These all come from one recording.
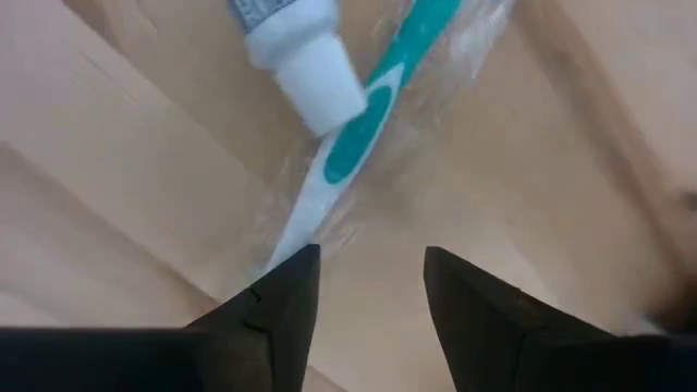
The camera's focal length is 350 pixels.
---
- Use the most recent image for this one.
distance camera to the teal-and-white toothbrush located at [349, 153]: 10 cm
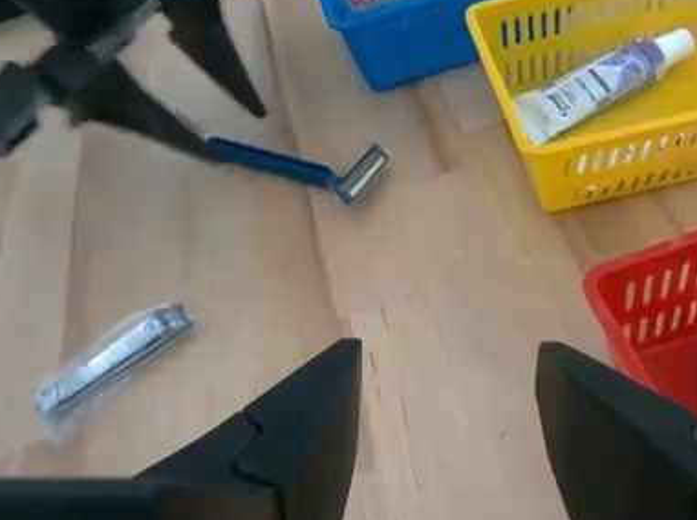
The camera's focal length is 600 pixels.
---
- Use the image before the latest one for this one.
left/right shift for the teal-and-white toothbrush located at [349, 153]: left 1 cm
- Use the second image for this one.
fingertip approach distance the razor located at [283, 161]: 23 cm
